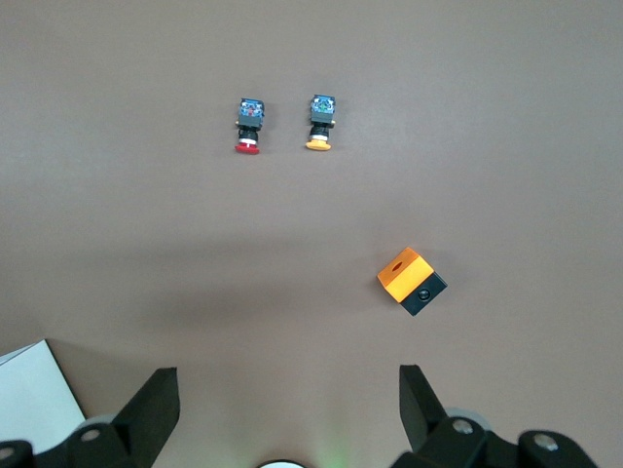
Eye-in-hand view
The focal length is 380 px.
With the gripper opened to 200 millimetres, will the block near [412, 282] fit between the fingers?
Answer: Yep
